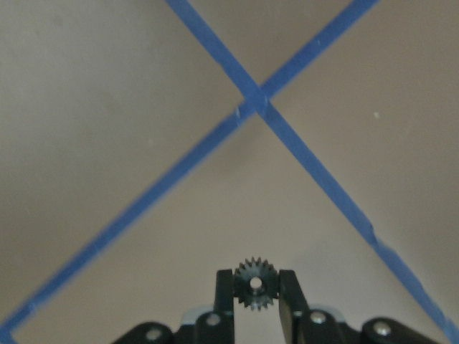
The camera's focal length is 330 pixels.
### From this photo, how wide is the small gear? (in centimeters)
1.9 centimeters.

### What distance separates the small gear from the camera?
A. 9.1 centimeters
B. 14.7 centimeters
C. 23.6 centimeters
B.

